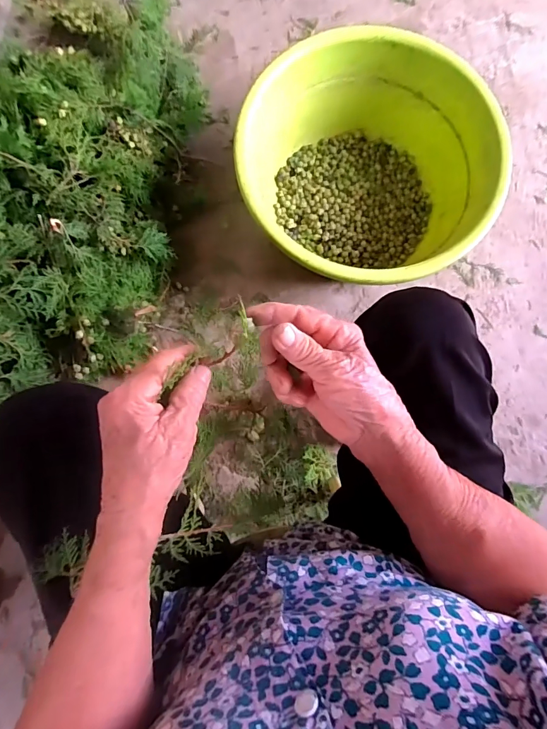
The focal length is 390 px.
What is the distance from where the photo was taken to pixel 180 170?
782 mm

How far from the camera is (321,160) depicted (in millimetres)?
824

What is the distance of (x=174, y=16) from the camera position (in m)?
0.848

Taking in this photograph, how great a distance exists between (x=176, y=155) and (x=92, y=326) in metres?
0.383

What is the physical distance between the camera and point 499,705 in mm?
190

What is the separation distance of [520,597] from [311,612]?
14.5 cm

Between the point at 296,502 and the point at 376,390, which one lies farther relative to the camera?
the point at 296,502

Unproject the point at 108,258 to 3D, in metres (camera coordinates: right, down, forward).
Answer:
(-0.302, -0.194, 0.712)

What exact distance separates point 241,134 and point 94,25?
41.4 cm

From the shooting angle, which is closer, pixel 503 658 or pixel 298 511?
pixel 503 658

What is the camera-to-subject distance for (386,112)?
0.799 metres

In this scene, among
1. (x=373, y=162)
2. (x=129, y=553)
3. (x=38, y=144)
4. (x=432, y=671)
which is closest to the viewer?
(x=432, y=671)

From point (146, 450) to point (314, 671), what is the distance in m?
0.166

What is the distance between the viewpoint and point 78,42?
0.834m

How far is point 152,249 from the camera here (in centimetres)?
70.0

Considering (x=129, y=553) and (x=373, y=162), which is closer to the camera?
(x=129, y=553)

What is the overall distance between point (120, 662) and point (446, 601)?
208 millimetres

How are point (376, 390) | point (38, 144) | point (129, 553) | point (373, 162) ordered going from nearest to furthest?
point (129, 553)
point (376, 390)
point (38, 144)
point (373, 162)

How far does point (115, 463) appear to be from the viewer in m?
0.243

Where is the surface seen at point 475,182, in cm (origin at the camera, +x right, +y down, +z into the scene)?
(35.9, -32.3, 69.0)

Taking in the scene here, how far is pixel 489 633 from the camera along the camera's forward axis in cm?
22.8

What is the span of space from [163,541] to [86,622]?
0.093 metres

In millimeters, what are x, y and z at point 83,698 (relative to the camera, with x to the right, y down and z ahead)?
(-114, 199, 231)
